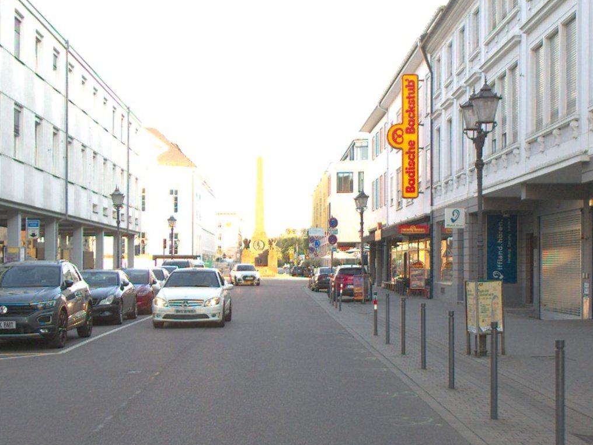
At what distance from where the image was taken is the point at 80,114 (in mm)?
48947

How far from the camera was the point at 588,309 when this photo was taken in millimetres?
26958

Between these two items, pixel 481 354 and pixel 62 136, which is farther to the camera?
pixel 62 136

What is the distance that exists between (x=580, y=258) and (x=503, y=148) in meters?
5.07

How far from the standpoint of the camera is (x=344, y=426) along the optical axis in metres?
9.03

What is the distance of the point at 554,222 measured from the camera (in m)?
30.6

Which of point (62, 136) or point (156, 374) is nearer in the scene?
point (156, 374)

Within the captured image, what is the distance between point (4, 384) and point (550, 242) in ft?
78.1

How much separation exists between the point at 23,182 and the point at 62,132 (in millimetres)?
7307

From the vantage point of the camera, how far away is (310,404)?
10.2 m

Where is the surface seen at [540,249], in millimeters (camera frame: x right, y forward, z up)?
(8359, 32115, -860)

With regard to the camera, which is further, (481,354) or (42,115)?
(42,115)

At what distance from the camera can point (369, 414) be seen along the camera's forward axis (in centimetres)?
974

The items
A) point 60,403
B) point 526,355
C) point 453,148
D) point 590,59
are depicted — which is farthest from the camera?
point 453,148

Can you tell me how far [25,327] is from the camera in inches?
660

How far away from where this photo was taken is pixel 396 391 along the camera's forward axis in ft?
37.5

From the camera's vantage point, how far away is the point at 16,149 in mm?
38031

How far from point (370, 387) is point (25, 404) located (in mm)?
4158

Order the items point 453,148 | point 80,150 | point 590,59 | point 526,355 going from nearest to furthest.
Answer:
point 526,355 → point 590,59 → point 453,148 → point 80,150

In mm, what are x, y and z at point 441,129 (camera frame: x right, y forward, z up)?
(6286, 40810, 3798)

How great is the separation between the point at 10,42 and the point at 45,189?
24.5 feet

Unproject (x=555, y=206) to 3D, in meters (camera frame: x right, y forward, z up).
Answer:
(8.34, 30.28, 0.49)

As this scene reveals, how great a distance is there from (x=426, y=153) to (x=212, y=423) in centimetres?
3707
